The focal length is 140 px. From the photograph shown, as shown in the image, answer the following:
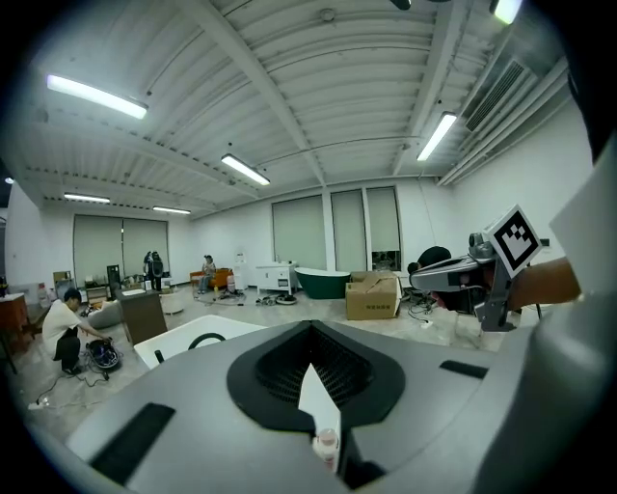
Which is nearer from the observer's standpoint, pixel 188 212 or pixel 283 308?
pixel 283 308

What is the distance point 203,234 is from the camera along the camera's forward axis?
4.855m

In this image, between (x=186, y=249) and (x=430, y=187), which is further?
(x=186, y=249)

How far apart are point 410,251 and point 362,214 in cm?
148.2

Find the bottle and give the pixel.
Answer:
(326,445)

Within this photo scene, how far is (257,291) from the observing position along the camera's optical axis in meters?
3.705

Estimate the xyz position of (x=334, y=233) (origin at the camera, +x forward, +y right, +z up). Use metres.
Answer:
(3.705, 0.635, 0.365)

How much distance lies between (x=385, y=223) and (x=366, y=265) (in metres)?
1.152

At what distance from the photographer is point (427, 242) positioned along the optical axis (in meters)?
2.946

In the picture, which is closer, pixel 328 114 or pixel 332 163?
pixel 328 114

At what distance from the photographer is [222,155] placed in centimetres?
211.6

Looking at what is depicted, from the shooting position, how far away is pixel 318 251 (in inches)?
151.53

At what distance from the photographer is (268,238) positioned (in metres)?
4.102

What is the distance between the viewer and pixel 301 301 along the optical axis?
3096mm

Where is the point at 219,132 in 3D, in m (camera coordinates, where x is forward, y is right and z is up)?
(1.575, -1.299, 1.671)

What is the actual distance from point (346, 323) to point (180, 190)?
4.842 metres

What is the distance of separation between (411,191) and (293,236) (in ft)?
10.780

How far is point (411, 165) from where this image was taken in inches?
108.02
